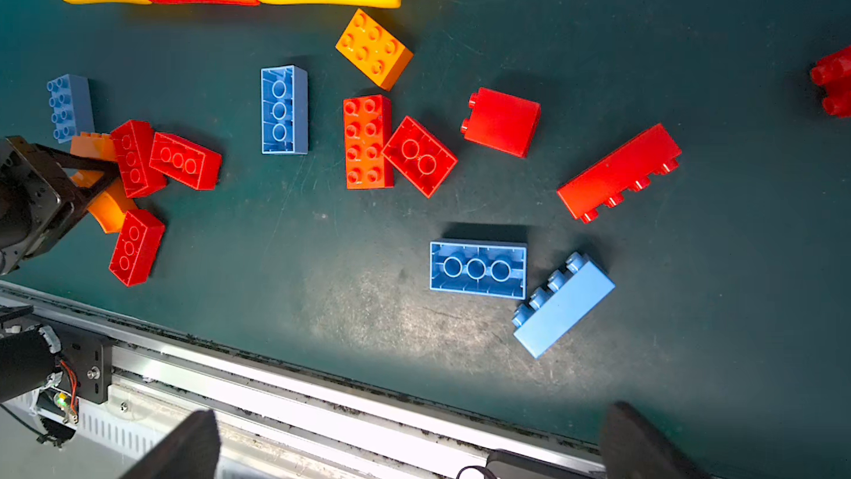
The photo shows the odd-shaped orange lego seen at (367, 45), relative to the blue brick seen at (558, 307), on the left.
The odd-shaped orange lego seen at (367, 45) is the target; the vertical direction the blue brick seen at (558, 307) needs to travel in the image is up.
